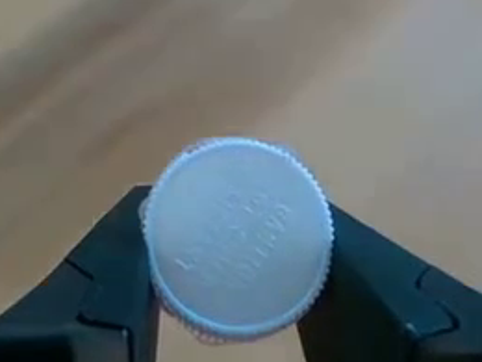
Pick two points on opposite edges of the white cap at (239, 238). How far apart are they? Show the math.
Actual span ≈ 2.9 cm
Edge pixels: (219, 139), (260, 337)
Span in the image = √((260 − 219)² + (337 − 139)²) = 202 px
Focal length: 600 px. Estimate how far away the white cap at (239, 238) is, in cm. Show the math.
Depth = focal length × actual span ÷ span in the image = 600 × 2.9 ÷ 202 = 8.6 cm
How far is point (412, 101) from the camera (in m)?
0.346
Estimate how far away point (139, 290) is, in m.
0.073
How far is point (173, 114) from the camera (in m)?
0.336
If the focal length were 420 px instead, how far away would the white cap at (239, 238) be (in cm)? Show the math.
Depth = focal length × actual span ÷ span in the image = 420 × 2.9 ÷ 202 = 6.0 cm
